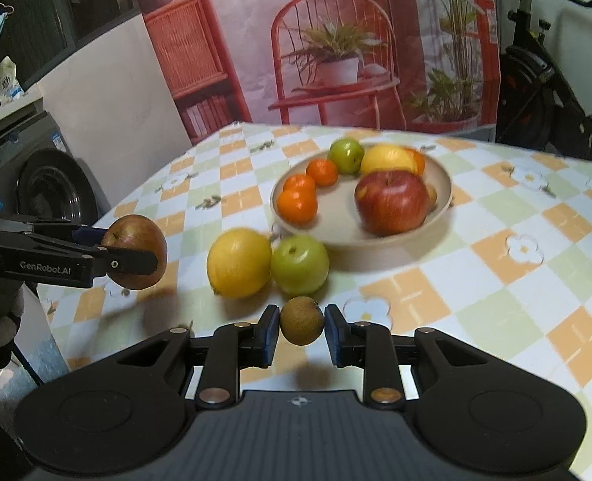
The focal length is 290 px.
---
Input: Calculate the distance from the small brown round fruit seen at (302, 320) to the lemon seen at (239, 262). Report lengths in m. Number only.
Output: 0.110
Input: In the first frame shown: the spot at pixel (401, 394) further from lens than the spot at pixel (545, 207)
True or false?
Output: false
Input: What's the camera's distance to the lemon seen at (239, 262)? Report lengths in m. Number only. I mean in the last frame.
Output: 0.225
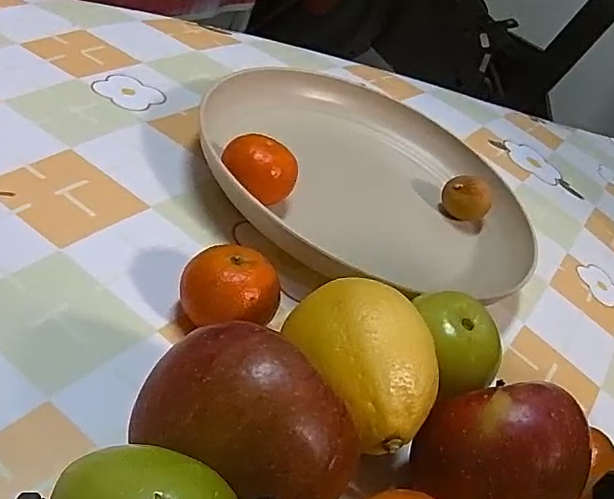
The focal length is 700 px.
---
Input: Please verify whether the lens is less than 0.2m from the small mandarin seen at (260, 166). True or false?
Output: false
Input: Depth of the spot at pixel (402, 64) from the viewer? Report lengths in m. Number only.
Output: 1.468
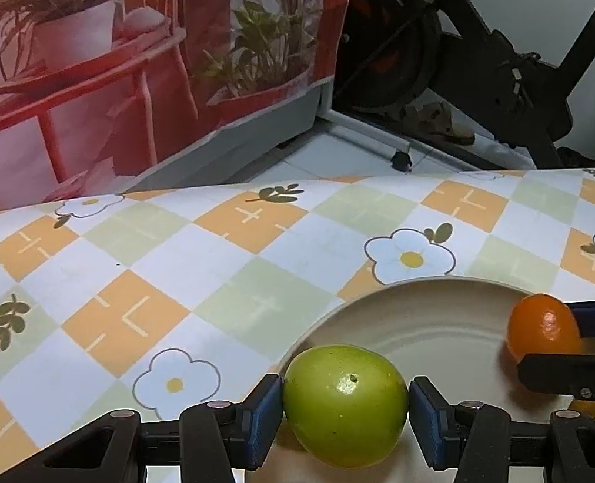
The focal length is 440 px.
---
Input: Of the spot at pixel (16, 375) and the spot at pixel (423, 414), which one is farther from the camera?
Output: spot at pixel (16, 375)
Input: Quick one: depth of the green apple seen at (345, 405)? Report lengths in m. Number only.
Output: 0.130
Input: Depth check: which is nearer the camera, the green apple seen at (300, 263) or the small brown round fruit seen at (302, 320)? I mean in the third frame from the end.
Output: small brown round fruit
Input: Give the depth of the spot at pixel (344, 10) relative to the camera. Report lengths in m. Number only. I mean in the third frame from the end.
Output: 0.692
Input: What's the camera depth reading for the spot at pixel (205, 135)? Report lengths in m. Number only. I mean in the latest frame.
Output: 0.907
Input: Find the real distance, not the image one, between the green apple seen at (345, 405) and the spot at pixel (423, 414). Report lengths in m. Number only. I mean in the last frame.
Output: 0.025
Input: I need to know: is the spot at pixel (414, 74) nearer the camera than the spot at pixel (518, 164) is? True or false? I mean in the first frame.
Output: false
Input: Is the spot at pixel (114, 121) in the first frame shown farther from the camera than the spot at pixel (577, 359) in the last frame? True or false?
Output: true
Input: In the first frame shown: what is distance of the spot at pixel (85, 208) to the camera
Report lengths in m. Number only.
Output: 1.047
